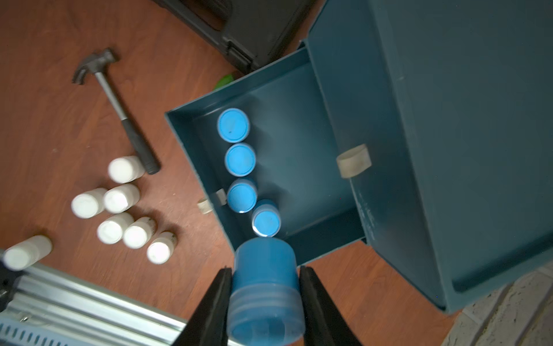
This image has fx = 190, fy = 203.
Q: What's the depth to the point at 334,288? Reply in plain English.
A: The camera sees the point at 334,288 at a depth of 368 millimetres.
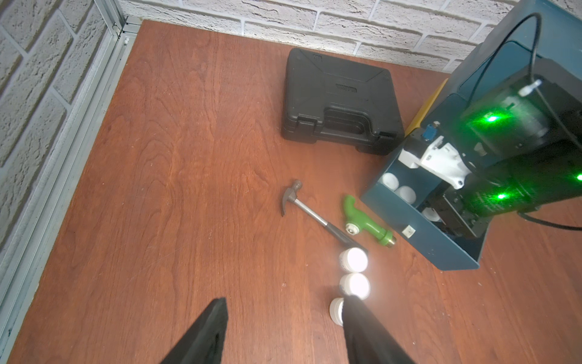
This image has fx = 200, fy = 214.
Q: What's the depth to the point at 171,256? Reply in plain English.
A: The camera sees the point at 171,256 at a depth of 297 millimetres.
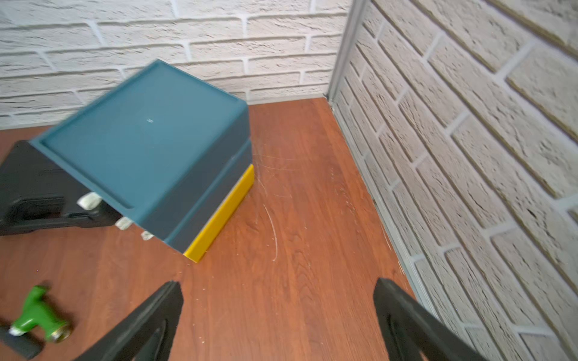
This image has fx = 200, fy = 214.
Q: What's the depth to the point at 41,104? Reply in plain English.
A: The camera sees the point at 41,104 at a depth of 509 millimetres.
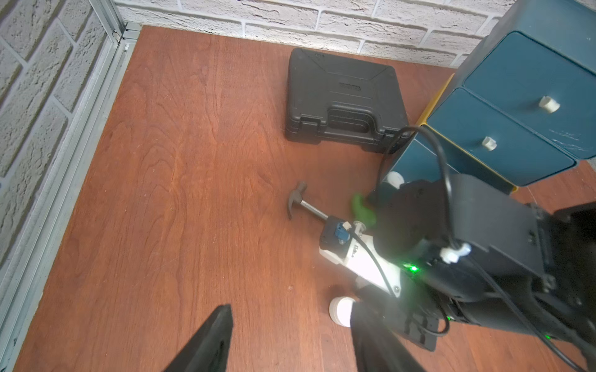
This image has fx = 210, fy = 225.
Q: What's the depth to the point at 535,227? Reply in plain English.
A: The camera sees the point at 535,227 at a depth of 143 millimetres.
